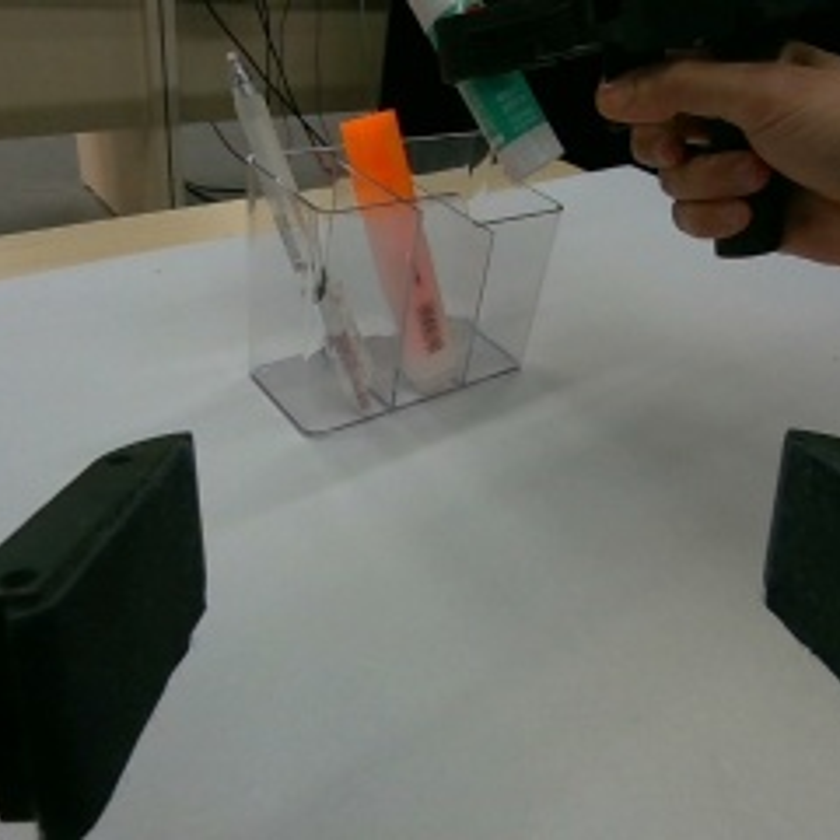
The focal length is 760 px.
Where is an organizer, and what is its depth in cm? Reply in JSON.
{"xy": [348, 253], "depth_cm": 27.6}
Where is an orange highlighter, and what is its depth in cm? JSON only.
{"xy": [372, 131], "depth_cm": 31.7}
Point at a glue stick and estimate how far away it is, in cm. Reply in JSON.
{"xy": [502, 103], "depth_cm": 30.4}
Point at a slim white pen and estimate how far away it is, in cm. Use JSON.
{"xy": [348, 351], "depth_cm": 30.3}
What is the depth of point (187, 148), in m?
1.899
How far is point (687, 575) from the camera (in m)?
0.289
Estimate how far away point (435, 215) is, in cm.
28.9
